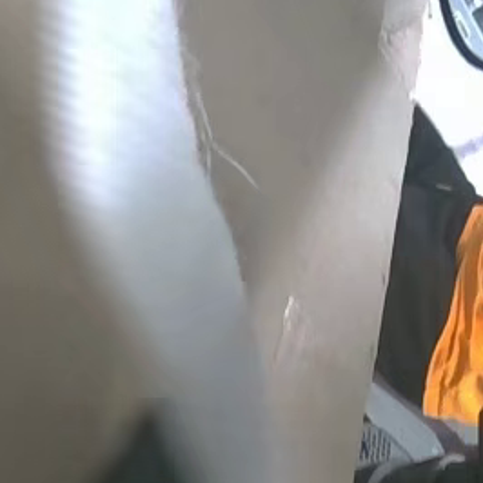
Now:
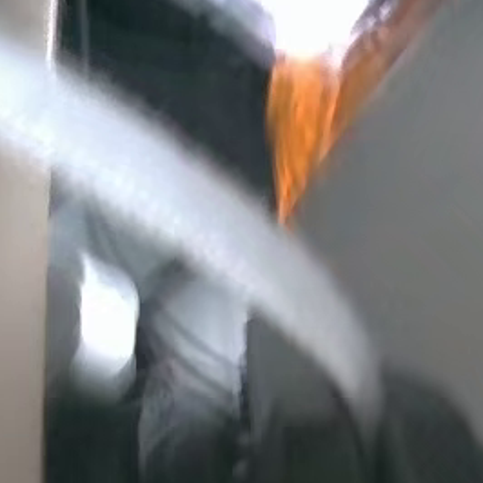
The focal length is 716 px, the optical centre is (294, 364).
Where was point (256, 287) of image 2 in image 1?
moved
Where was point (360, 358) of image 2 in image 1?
moved
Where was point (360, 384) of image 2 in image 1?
moved
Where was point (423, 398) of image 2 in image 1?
on the gripper
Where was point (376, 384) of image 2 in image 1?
moved
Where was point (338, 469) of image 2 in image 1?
on the gripper
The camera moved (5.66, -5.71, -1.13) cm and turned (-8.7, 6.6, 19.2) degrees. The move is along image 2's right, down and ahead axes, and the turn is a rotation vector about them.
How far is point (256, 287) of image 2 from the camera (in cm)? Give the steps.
Same point in image 1: it moved, so can't triangulate
Estimated depth: about 7.2 cm
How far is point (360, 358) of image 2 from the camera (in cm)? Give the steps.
Same point in image 1: it moved, so can't triangulate
Estimated depth: about 7.9 cm
